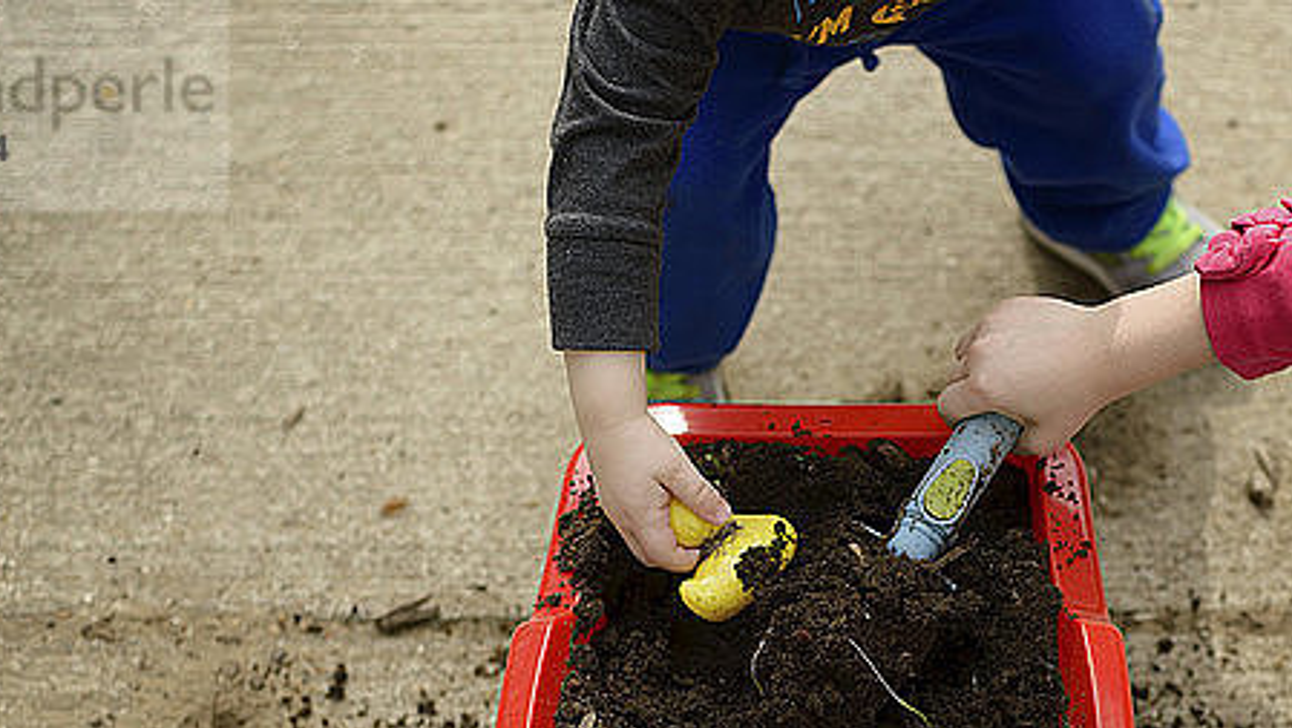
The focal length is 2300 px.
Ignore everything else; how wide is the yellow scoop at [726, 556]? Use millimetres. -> 67 mm.
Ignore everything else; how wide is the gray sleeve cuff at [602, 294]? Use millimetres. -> 67 mm.
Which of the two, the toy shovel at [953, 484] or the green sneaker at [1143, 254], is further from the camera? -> The green sneaker.
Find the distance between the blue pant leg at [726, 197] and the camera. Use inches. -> 54.6 in.
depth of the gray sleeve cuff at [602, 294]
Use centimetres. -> 121.1 cm.
